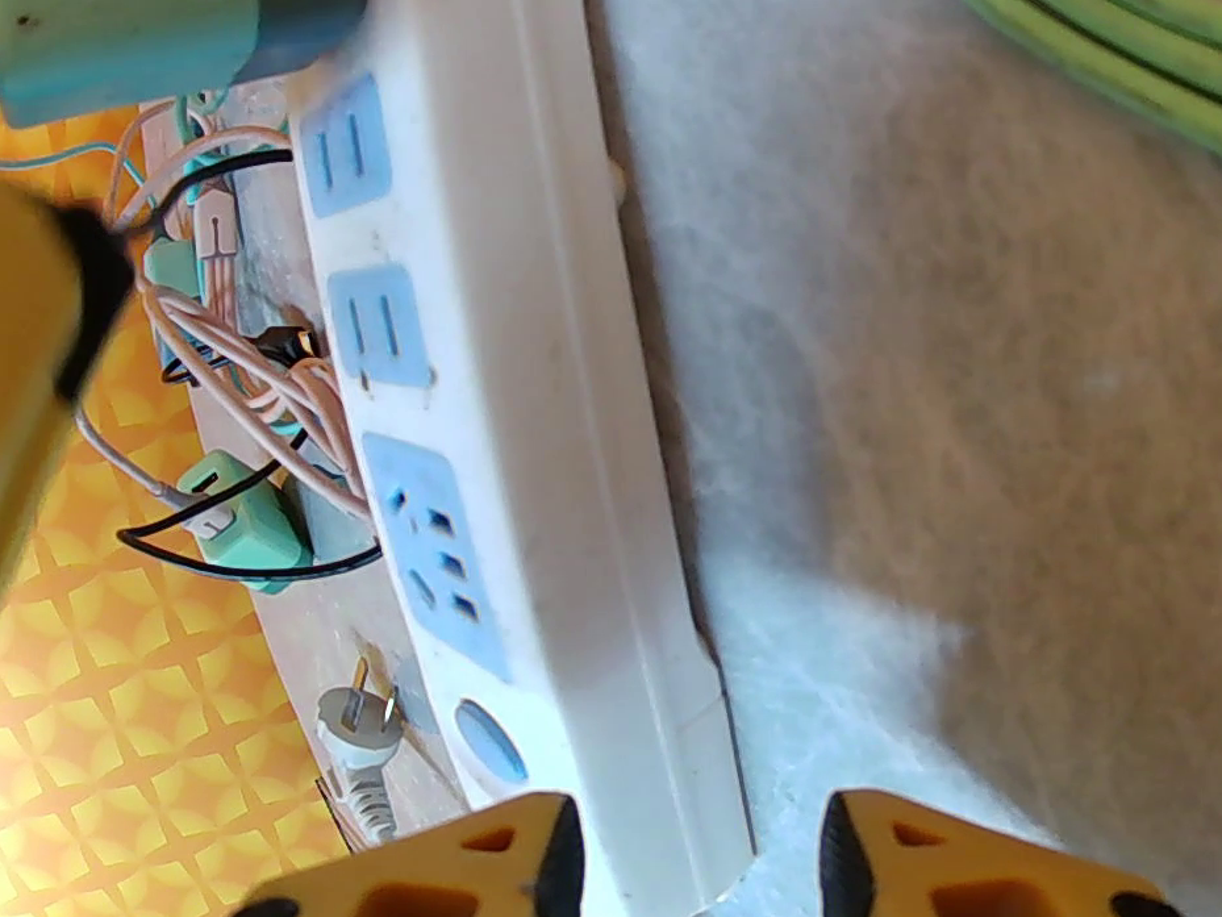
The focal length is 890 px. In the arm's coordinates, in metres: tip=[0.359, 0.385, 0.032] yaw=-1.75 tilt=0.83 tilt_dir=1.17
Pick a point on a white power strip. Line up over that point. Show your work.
White power strip: pixel (451, 151)
Going straight down, the gripper lands at: (846, 688)
Gap right in the picture ≈ -0.035 m
Gap up in the picture ≈ 0.067 m
Picture right, in the arm's axes = (cos(yaw), sin(yaw)) = (cos(-1.75), sin(-1.75)) = (-0.178, -0.984)
Picture up, in the arm's axes = (-sin(yaw), cos(yaw)) = (0.984, -0.178)
Move = gap right × picture right + gap up × picture up = -0.035 × (-0.178, -0.984) + 0.067 × (0.984, -0.178) = (0.072, 0.023) m
New position = tip + move = (0.359, 0.385) + (0.072, 0.023) = (0.431, 0.408) m
Distance to move = √(0.072² + 0.023²) = 0.076 m
Lined up already (within 0.02 m)? 0.076 ≥ 0.02, so no
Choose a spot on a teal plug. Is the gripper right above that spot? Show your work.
Teal plug: pixel (246, 530)
Going straight down, the gripper lands at: (846, 688)
Gap right in the picture ≈ -0.226 m
Gap up in the picture ≈ -0.065 m, after correcting for the viewing angle (in raw pixels, the point is above the landing spot)
Picture right, in the arm's axes = (cos(yaw), sin(yaw)) = (cos(-1.75), sin(-1.75)) = (-0.178, -0.984)
Picture up, in the arm's axes = (-sin(yaw), cos(yaw)) = (0.984, -0.178)
Move = gap right × picture right + gap up × picture up = -0.226 × (-0.178, -0.984) + (-0.065) × (0.984, -0.178) = (-0.024, 0.234) m
New position = tip + move = (0.359, 0.385) + (-0.024, 0.234) = (0.335, 0.619) m
Distance to move = √((-0.024)² + 0.234²) = 0.235 m
Lined up (within 0.02 m)? 0.235 ≥ 0.02, so no
